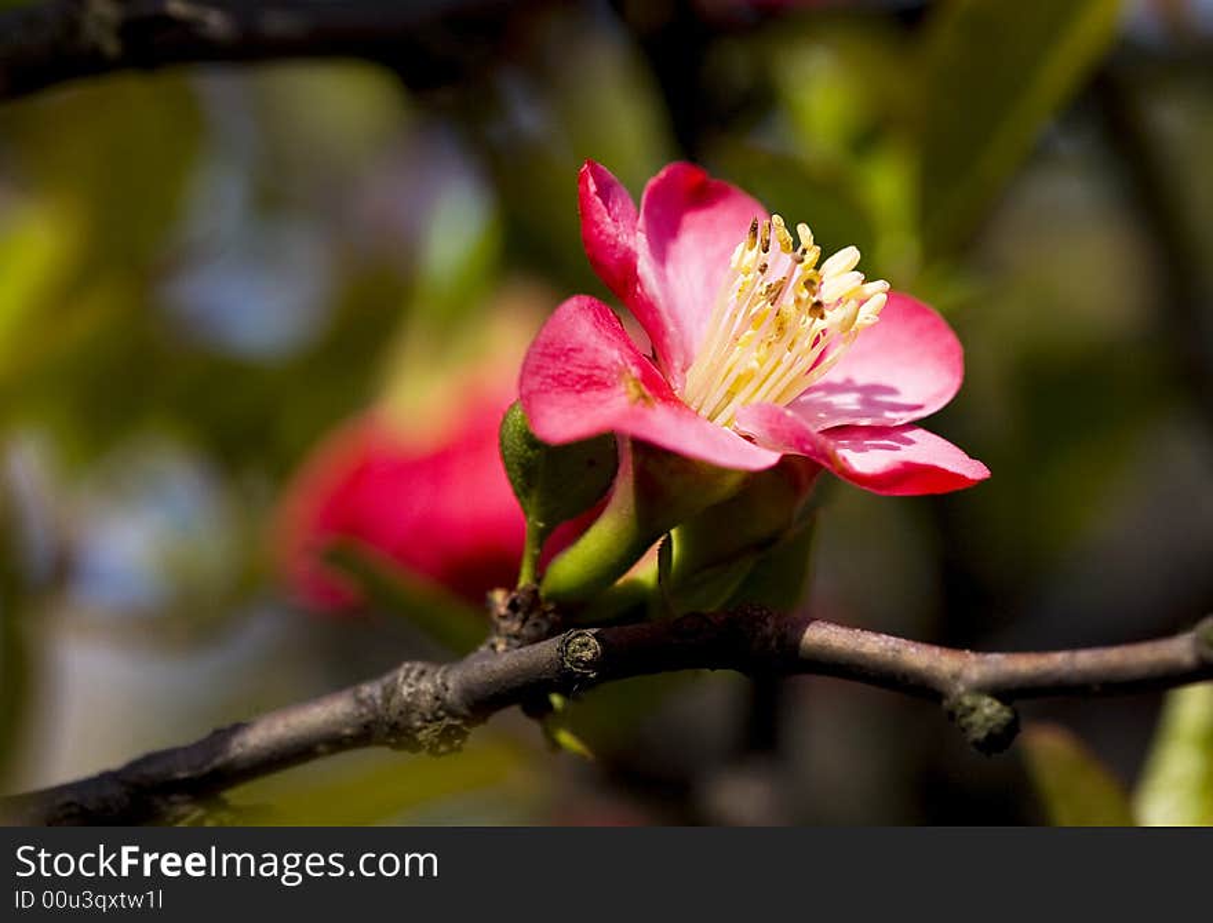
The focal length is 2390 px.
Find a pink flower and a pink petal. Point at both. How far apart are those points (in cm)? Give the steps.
Pink flower: at (743, 343), depth ≈ 19.5 cm
Pink petal: at (616, 391), depth ≈ 17.8 cm
Gap across the image ≈ 1.1 cm
Depth gap = 19.5 - 17.8 = 1.7 cm
Distance = sqrt(gap across the image^2 + depth gap^2) = sqrt(1.1^2 + 1.7^2) = 2.0 cm
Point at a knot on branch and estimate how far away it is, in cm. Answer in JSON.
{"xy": [419, 712], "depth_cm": 18.5}
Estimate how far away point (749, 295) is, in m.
0.198
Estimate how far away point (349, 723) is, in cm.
18.7
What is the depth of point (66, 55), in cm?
22.5
